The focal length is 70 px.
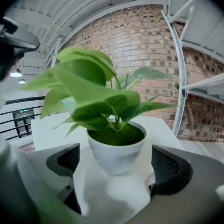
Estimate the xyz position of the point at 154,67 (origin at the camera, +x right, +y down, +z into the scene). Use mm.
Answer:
(337, -355, 413)

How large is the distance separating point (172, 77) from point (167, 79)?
0.138 feet

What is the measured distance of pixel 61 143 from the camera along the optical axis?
0.198 metres

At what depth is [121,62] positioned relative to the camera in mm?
532

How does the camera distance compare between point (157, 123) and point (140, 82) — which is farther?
point (140, 82)

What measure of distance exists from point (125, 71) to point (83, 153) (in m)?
0.639

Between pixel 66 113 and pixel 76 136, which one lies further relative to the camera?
pixel 66 113

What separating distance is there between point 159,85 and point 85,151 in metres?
0.607

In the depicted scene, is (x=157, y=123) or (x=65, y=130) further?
(x=157, y=123)

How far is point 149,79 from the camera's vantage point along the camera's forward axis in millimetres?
452

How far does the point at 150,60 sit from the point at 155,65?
6.3 cm

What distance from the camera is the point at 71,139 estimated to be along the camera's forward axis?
0.732 feet

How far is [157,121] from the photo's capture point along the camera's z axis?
0.386 m

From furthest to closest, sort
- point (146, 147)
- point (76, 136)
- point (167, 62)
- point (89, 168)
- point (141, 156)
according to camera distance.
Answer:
point (167, 62) → point (76, 136) → point (146, 147) → point (141, 156) → point (89, 168)

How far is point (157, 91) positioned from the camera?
438 mm

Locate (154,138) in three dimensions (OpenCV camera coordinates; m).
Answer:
(0.166, 0.107, 0.222)

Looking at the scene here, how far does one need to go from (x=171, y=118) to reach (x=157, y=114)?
0.117 m

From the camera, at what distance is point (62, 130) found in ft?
0.914

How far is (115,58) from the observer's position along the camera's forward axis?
0.552m

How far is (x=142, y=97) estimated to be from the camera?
504 millimetres

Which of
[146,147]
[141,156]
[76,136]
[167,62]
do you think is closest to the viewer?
[141,156]

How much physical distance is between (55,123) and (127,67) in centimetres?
69.7

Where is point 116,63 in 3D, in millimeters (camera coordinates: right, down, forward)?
(40, -463, 556)
